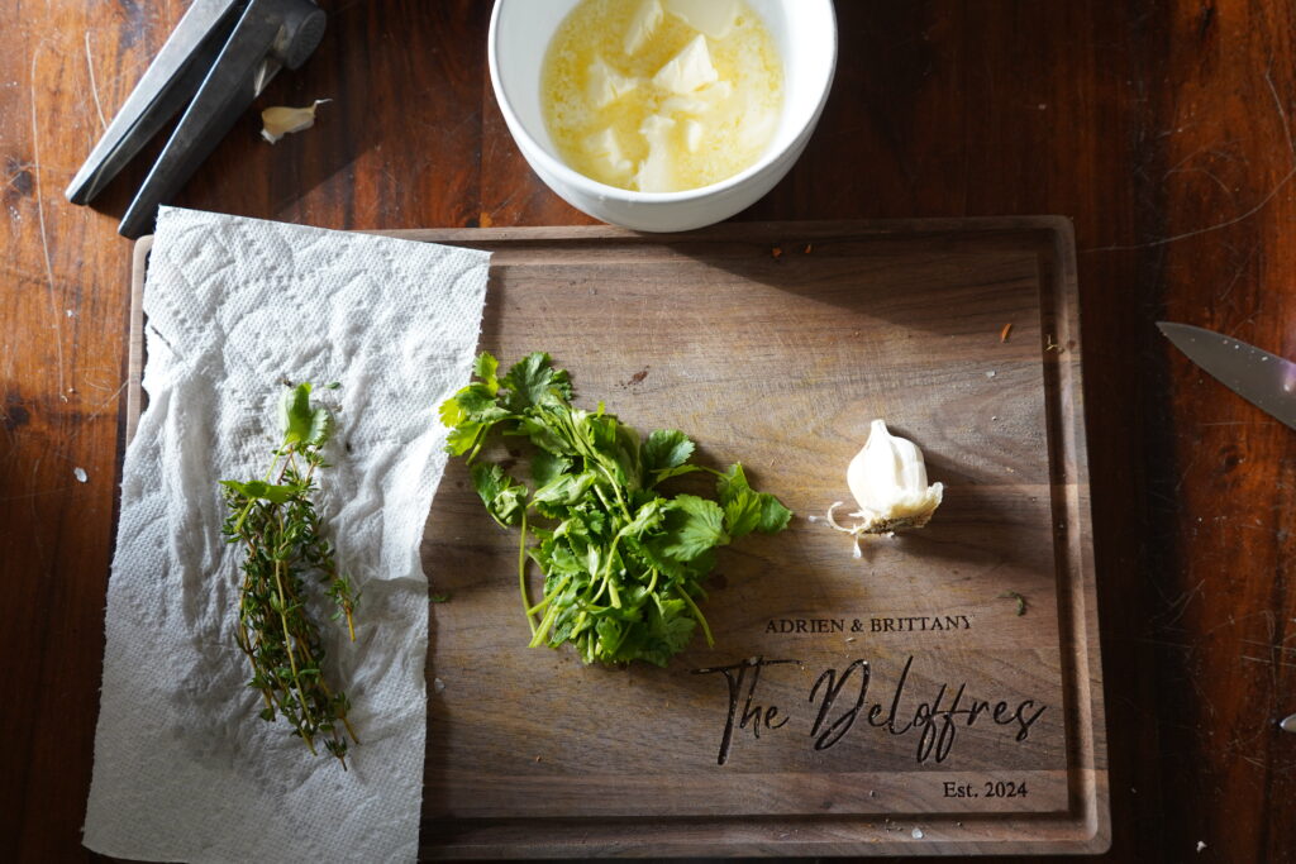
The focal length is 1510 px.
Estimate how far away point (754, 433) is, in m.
0.69
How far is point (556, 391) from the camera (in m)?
0.68
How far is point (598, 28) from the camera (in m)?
0.68
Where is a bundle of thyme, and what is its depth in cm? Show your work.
Position in the image: (285, 581)
Endpoints: (285, 394), (311, 752)
Apparent span = √((311 - 285)² + (752 - 394)²) = 359 px
Physical span ≈ 15.8 cm
Depth = focal length · physical span / apparent span = 1510 · 15.8 / 359 = 66.5 cm
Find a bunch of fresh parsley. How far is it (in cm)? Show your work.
Position in the image: (601, 515)
Endpoints: (475, 370), (710, 641)
Apparent span = √((710 - 475)² + (641 - 370)²) = 359 px
Physical span ≈ 15.8 cm
Depth = focal length · physical span / apparent span = 1510 · 15.8 / 359 = 66.5 cm
